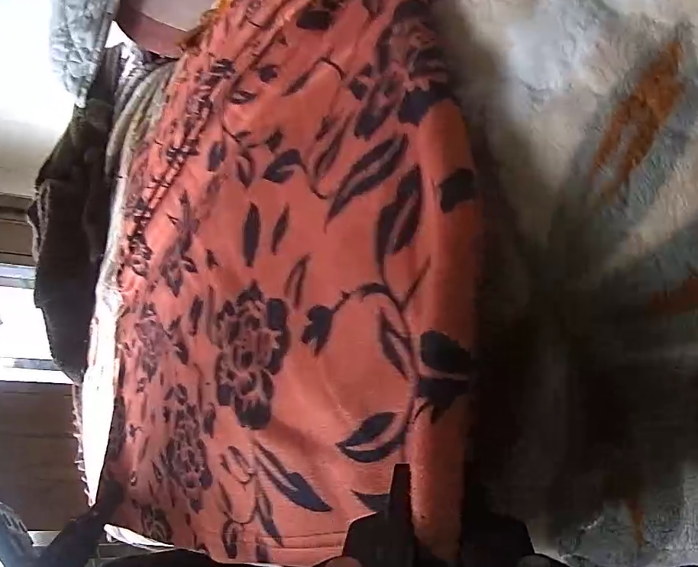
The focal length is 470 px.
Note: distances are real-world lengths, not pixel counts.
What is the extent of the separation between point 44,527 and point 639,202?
4.650 ft

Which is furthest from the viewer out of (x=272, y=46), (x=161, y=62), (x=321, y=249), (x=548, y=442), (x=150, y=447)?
(x=161, y=62)

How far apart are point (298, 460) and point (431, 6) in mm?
191

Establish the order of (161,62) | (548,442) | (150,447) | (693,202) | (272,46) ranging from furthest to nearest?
1. (161,62)
2. (150,447)
3. (272,46)
4. (548,442)
5. (693,202)

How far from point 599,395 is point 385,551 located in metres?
0.06

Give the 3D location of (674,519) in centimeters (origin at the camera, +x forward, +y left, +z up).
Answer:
(7.9, -7.4, -5.3)

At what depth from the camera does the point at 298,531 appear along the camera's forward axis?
18.2 cm

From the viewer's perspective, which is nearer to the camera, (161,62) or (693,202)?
(693,202)

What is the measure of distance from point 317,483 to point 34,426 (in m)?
1.29

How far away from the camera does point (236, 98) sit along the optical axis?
28.2 centimetres

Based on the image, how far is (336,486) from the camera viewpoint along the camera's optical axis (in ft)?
0.53

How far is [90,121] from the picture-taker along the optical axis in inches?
31.25

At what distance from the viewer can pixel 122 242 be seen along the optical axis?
51.4cm

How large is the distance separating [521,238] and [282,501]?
5.95 inches

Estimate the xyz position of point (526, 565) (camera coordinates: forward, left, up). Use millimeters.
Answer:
(66, -30, -48)

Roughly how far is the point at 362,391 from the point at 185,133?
305 millimetres

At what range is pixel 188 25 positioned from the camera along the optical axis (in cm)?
66.4

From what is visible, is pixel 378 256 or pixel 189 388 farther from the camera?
pixel 189 388

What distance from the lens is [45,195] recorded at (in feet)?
2.56

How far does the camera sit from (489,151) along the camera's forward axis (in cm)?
12.6

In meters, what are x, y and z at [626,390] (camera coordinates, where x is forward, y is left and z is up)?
(0.089, -0.061, -0.023)

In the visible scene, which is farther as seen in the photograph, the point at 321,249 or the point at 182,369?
the point at 182,369

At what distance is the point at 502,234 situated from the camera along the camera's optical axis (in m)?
0.12
